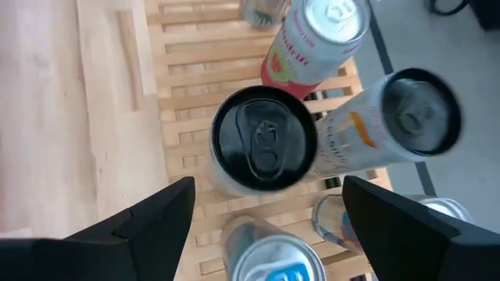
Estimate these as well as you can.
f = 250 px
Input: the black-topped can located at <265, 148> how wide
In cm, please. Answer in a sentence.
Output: The breadth of the black-topped can located at <265, 148> is about 5.3 cm.
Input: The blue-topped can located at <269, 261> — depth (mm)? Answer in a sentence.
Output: From where the picture was taken, the blue-topped can located at <269, 261> is about 135 mm away.
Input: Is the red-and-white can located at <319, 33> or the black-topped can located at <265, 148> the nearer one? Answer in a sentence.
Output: In the comparison between the red-and-white can located at <319, 33> and the black-topped can located at <265, 148>, the closer to the camera is the black-topped can.
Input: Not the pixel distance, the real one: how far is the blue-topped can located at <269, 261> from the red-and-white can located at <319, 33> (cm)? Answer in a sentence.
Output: A straight line from the blue-topped can located at <269, 261> to the red-and-white can located at <319, 33> would be 16.0 cm long.
